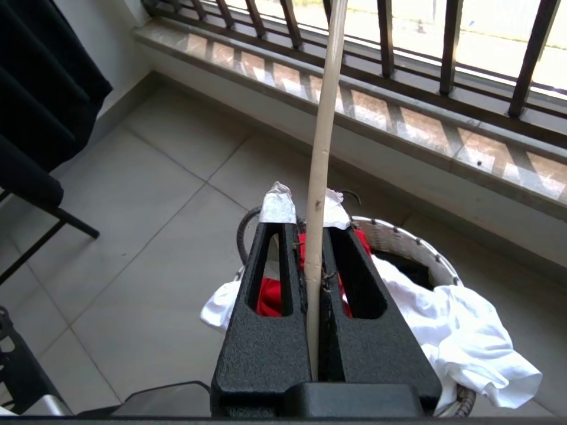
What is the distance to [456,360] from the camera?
16.92 inches

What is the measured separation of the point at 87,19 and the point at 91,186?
0.572 meters

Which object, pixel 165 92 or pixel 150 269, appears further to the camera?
pixel 165 92

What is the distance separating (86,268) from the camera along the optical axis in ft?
3.935

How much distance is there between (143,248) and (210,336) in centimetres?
37.9

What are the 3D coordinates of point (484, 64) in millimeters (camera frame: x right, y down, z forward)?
(352, -259, 681)

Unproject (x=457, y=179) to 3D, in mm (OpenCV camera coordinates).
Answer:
(328, -62, 736)

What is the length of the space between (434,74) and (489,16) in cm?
13.0

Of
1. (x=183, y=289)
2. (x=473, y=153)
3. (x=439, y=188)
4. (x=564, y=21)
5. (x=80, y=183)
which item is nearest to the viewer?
(x=564, y=21)

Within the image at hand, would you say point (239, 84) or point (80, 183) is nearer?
point (239, 84)

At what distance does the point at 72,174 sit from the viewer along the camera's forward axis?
1.462 meters

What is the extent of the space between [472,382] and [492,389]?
0.082 ft

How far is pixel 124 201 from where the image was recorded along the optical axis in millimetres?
1301

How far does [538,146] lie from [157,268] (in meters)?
0.960

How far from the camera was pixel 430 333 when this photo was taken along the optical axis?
1.566ft

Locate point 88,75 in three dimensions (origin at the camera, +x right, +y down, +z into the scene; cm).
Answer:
(-38.2, -26.8, 73.3)

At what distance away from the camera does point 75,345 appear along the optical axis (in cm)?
106.8

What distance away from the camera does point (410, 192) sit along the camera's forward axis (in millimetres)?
900

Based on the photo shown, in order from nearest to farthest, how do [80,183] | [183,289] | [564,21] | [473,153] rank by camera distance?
[564,21] < [473,153] < [183,289] < [80,183]

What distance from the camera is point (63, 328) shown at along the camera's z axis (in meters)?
1.109

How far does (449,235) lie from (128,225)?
3.130 feet

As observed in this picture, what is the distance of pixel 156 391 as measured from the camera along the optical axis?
0.680 m

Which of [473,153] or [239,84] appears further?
[239,84]
